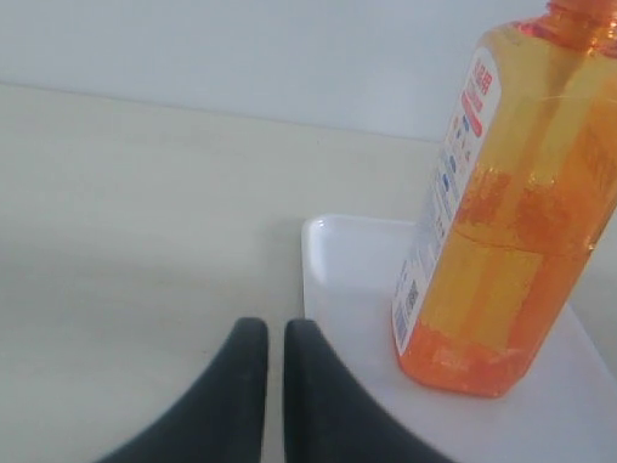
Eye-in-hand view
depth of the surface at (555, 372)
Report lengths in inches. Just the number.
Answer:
15.9
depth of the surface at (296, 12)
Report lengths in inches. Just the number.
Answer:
24.6
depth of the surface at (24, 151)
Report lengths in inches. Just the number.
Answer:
21.5
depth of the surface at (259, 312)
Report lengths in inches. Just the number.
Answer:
16.1
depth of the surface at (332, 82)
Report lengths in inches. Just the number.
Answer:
26.4
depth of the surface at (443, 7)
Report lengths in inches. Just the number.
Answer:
24.4
